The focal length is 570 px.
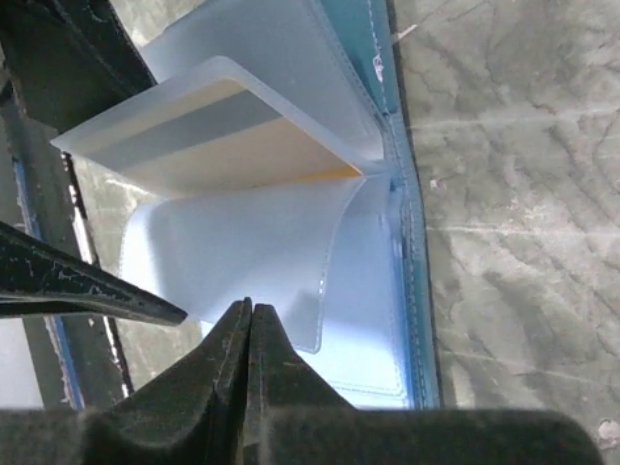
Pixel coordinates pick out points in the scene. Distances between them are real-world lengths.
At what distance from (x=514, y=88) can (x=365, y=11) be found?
5.0cm

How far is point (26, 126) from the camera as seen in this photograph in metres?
0.35

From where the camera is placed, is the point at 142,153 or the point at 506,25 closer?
the point at 506,25

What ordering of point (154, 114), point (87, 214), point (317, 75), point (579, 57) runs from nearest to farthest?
point (579, 57), point (154, 114), point (317, 75), point (87, 214)

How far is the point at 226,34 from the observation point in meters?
0.20

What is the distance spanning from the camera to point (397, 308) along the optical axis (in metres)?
0.17

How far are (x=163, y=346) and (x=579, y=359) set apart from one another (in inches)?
7.43

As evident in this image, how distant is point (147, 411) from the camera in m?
0.07

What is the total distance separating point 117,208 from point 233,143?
0.14 metres

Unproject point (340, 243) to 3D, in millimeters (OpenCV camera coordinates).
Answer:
(9, 3, 175)

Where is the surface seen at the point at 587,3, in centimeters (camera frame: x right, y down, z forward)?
(6.2, -5.2, 13.3)

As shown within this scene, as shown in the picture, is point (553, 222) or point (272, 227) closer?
point (553, 222)

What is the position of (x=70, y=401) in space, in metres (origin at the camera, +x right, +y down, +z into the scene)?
(-0.148, 0.104, 0.339)

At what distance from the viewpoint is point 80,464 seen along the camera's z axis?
0.100 ft

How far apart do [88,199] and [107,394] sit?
0.11 m

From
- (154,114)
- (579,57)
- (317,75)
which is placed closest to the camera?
(579,57)

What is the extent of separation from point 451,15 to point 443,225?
0.185 feet

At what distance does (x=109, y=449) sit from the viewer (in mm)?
35

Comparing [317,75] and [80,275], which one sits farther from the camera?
[317,75]

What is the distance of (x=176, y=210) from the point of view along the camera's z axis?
0.667 feet

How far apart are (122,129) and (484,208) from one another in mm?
105

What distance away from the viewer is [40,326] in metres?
0.36

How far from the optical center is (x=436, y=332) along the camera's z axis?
167 mm
